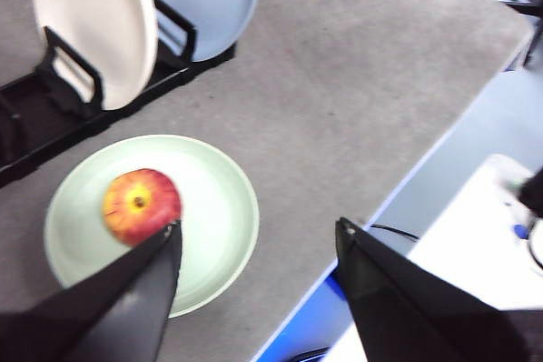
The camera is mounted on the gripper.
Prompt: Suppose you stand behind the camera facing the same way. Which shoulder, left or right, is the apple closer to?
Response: Left.

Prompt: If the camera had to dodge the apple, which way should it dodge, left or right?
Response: Right.

